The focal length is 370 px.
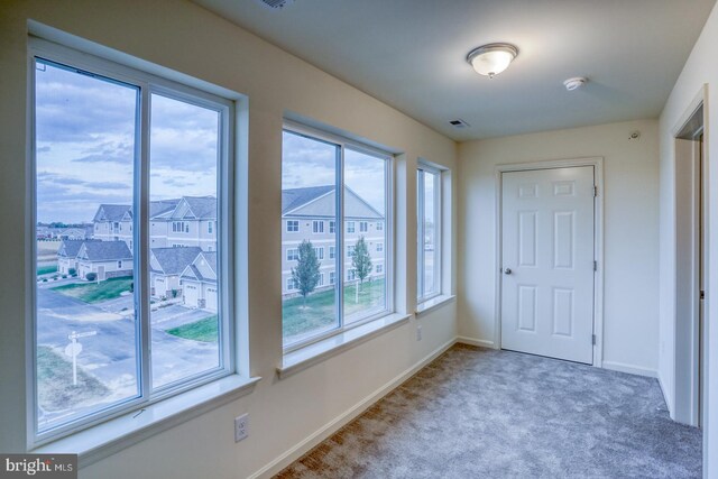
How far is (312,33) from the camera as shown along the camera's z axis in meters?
1.95

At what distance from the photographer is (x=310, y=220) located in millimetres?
2557

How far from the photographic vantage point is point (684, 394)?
260 cm

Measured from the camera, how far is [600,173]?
366cm

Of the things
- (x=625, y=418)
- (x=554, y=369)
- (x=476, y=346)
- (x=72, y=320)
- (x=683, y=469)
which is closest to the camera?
(x=72, y=320)

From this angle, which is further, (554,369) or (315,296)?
(554,369)

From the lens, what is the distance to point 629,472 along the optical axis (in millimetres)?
2088

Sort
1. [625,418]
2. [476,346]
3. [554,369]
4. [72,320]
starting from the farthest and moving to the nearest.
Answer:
[476,346]
[554,369]
[625,418]
[72,320]

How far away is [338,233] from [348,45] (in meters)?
1.29

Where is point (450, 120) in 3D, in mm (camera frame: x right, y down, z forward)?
(883, -1148, 3535)

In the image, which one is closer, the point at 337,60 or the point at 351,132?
the point at 337,60

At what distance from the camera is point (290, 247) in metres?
2.39

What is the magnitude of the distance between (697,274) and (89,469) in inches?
142

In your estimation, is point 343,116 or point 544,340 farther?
point 544,340

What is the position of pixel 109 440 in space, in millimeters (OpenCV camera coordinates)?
(-949, 763, 1392)

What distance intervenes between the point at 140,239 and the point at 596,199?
13.1 feet

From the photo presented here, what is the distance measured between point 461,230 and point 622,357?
2037 millimetres

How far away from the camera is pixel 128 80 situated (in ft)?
5.23

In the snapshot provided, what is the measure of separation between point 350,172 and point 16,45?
79.8 inches

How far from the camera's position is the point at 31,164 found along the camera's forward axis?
1.33m

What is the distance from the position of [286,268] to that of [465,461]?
62.9 inches

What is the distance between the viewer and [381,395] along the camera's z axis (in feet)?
9.95

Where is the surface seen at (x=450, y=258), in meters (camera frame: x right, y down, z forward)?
(1.08, 0.23, 4.34)
